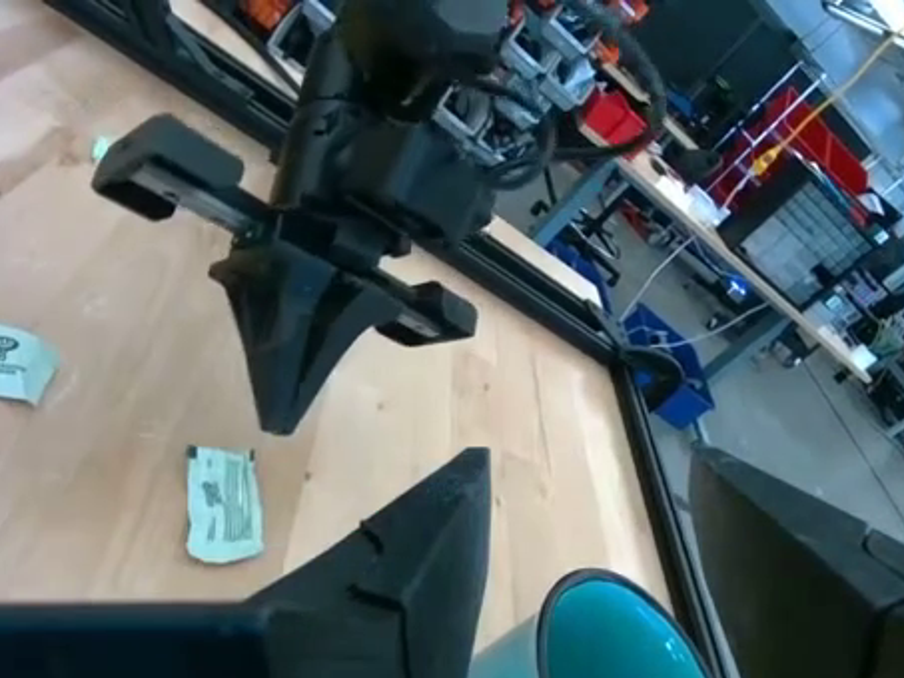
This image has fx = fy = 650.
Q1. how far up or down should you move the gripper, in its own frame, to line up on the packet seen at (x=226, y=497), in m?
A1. down by 0.109

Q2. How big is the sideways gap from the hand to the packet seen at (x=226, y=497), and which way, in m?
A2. left by 0.151

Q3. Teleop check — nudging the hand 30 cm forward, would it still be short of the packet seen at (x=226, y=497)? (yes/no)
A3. No

